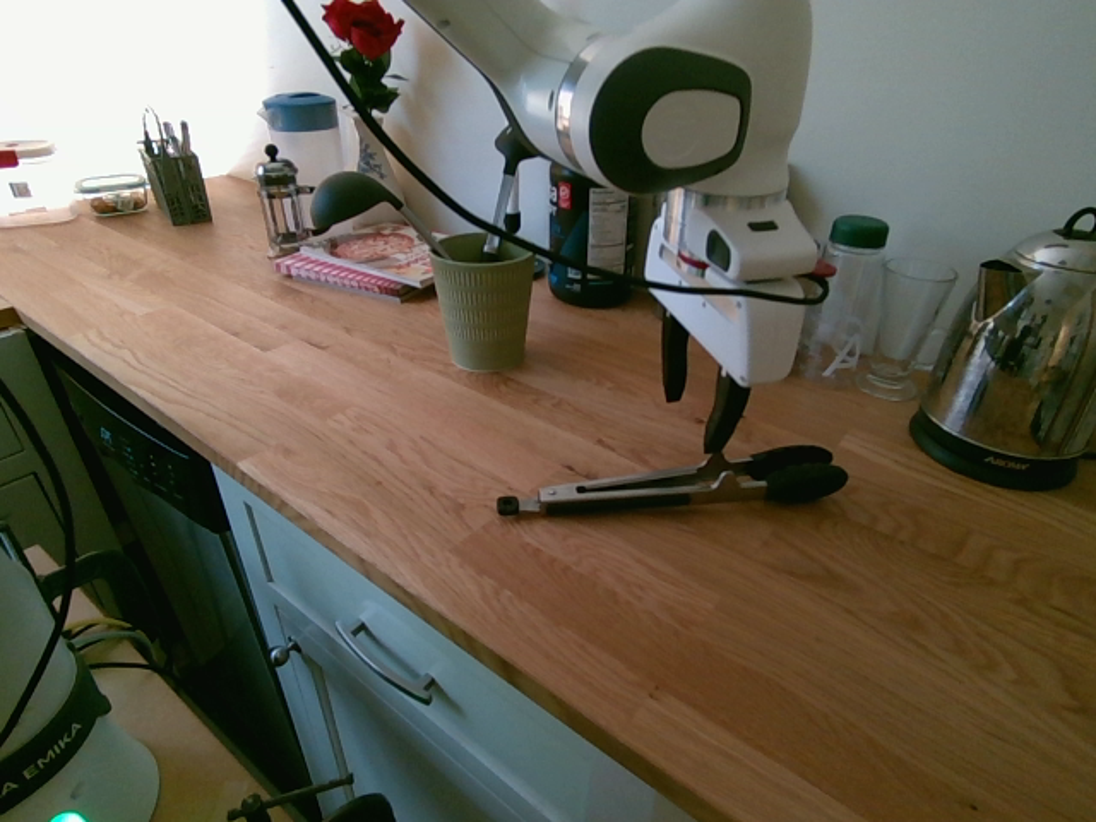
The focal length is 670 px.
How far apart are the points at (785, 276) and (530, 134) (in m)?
0.211
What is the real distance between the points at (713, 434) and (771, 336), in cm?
12.3
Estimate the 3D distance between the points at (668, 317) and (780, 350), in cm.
15.9
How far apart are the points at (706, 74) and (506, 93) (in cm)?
15.6
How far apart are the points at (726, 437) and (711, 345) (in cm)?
9.2
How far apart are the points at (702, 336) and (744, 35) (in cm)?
21.3
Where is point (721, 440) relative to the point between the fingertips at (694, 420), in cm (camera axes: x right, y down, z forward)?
1.4, 1.7, -4.4
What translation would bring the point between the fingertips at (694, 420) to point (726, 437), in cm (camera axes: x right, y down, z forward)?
1.8, 1.4, -4.6
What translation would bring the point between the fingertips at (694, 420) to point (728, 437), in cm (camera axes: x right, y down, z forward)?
2.0, 1.4, -4.5
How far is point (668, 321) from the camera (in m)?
0.619
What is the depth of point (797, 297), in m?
0.463
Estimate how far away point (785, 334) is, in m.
0.470
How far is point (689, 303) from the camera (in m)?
0.555
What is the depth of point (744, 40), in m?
0.415
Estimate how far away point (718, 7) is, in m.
0.409
